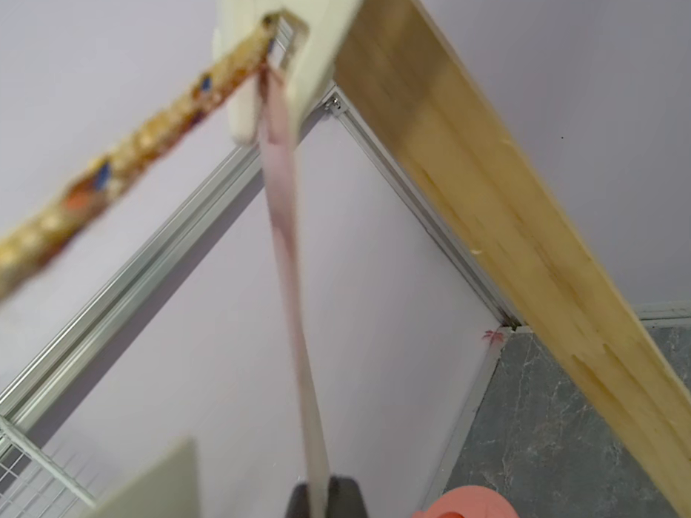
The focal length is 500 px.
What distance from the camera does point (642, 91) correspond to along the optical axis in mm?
406

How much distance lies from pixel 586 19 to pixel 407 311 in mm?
331

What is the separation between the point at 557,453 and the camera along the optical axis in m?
0.502

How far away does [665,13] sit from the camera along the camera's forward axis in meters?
0.363

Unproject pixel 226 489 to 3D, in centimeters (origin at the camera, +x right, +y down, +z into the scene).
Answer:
(-10.8, 19.1, 45.2)

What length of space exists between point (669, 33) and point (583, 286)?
321 millimetres

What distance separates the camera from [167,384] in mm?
433

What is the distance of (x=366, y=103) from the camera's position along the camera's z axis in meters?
0.122

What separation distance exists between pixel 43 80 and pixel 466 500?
1.498ft

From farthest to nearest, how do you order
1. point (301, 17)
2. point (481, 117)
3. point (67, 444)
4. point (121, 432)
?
1. point (121, 432)
2. point (67, 444)
3. point (481, 117)
4. point (301, 17)

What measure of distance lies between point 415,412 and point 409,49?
516 millimetres

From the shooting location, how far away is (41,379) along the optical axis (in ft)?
1.209

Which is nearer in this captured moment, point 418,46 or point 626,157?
point 418,46

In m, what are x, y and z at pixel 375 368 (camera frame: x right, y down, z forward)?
(0.031, 0.111, 0.558)

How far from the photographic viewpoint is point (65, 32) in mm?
410

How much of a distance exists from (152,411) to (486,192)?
380 millimetres

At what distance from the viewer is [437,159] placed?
0.421 ft

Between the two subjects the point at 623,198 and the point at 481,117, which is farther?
the point at 623,198

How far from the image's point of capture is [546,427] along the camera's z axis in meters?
0.530

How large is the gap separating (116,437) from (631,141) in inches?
19.23

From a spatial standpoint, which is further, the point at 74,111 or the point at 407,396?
the point at 407,396

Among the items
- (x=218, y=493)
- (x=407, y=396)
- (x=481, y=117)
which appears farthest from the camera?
(x=407, y=396)

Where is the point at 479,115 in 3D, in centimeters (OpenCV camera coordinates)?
(3.2, -3.2, 12.0)
